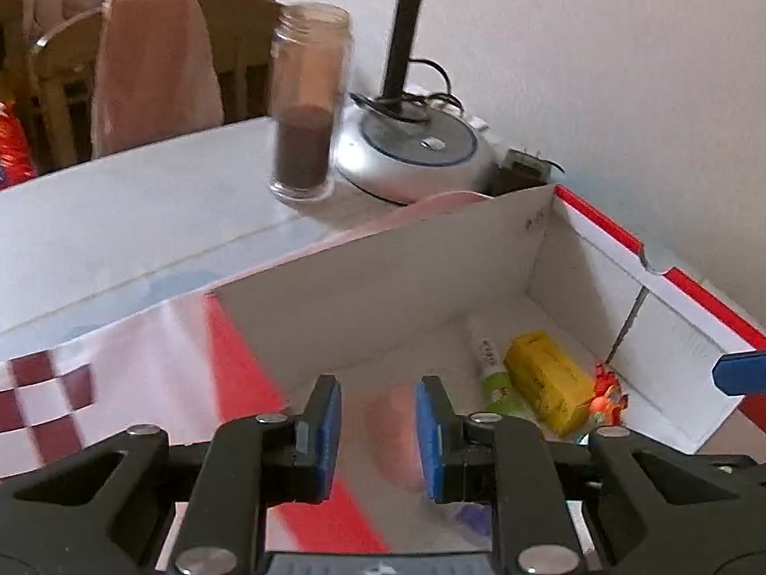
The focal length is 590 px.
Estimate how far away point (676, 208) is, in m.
0.618
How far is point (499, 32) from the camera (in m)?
0.723
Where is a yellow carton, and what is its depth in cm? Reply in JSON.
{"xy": [560, 390], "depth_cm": 36.2}
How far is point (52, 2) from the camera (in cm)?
140.1
